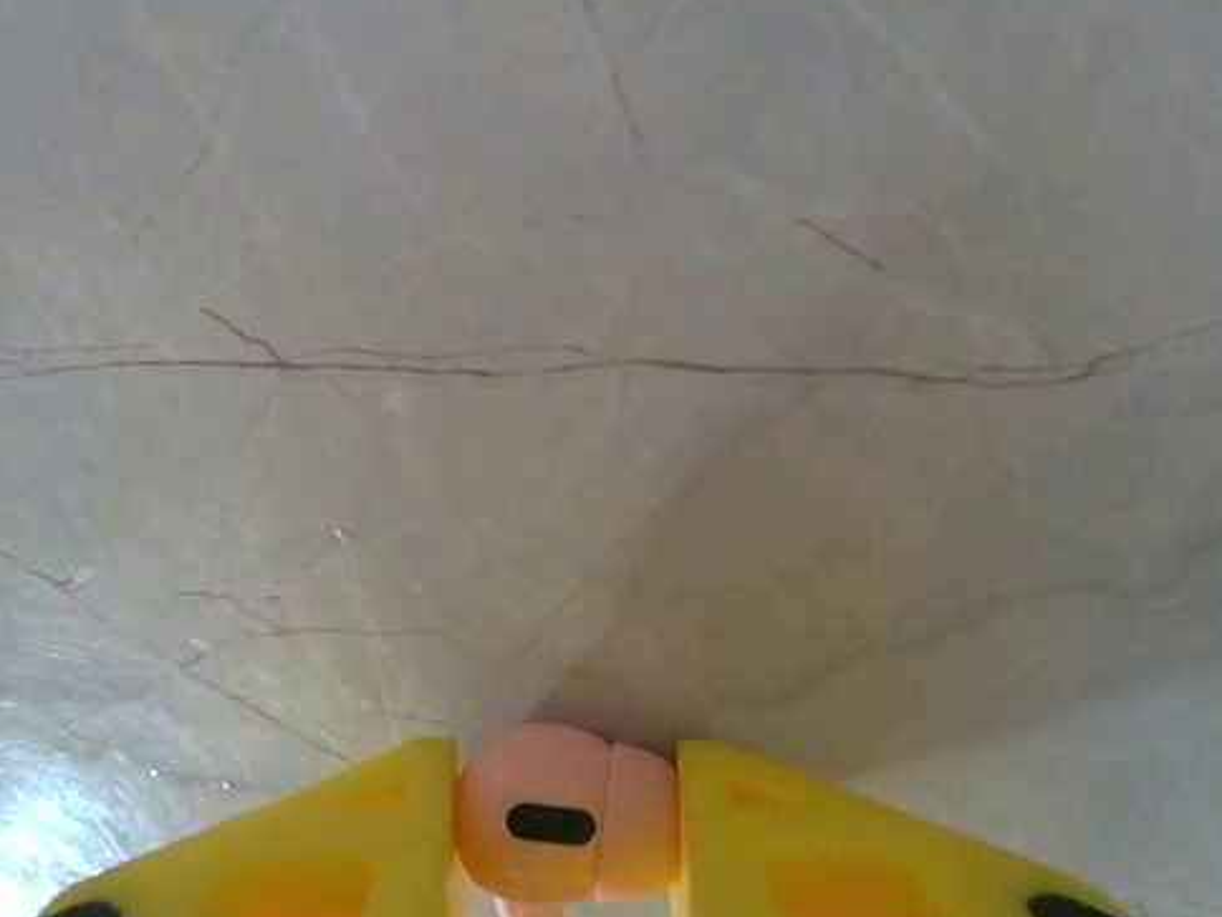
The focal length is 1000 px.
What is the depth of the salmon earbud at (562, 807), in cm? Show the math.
Real size ~ 1.7 cm
Edges: (520, 728), (614, 901)
Apparent size = sqrt((614 - 520)**2 + (901 - 728)**2) = 197 px
Distance from the camera = focal length * real size / apparent size = 1000 * 1.7 / 197 = 8.6 cm
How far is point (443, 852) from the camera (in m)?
0.070
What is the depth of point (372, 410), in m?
0.081
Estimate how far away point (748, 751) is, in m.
0.090
